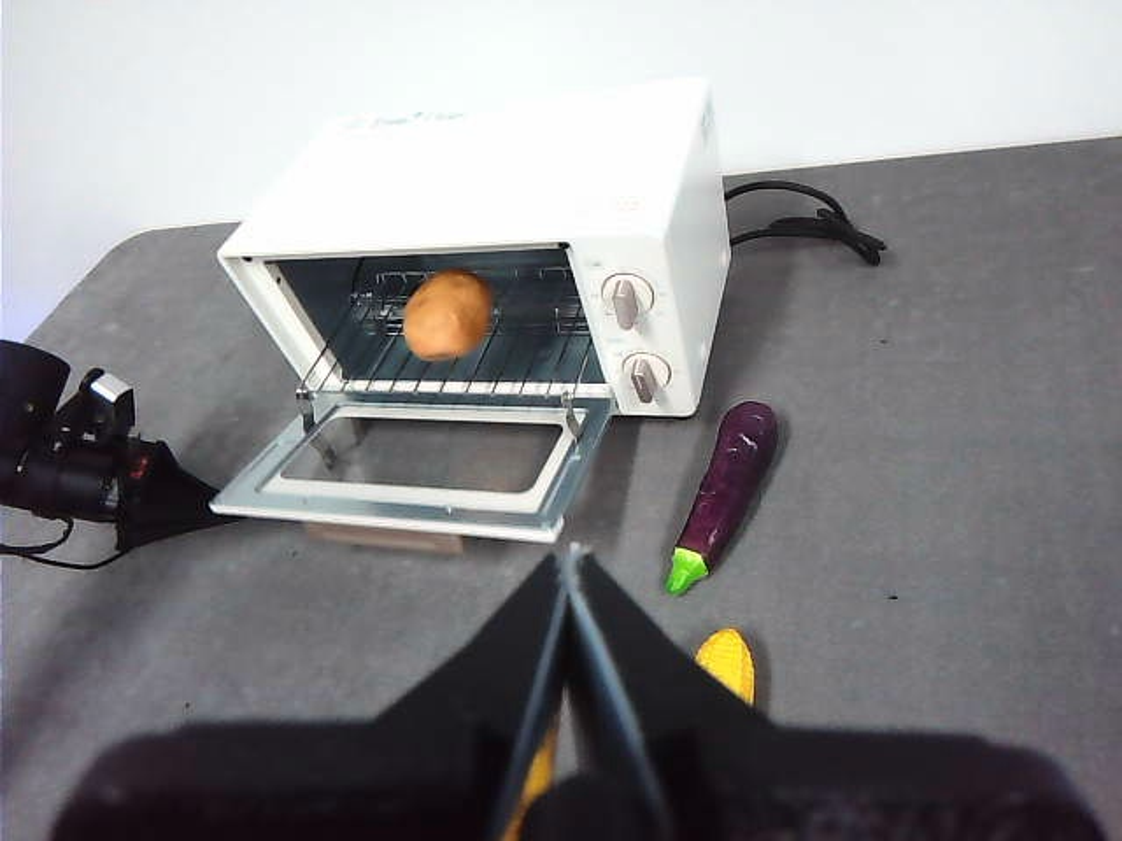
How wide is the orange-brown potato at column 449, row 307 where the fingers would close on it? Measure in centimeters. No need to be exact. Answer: 7 cm
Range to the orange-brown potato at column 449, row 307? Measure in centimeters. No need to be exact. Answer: 61 cm
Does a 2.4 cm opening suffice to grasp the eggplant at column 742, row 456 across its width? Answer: Nope
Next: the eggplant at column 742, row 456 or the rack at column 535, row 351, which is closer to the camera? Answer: The eggplant
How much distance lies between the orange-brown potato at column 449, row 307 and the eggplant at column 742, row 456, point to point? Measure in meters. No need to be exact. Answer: 0.25 m
